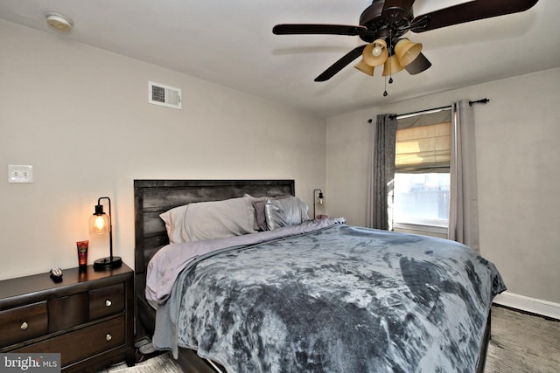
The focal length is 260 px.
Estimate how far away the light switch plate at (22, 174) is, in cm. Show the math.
Opposite edges: (7, 173), (33, 173)
Real size ≈ 17.1 cm
Apparent size = 33 − 7 = 26 px
Distance from the camera = focal length × real size / apparent size = 260 × 17.1 / 26 = 171.0 cm
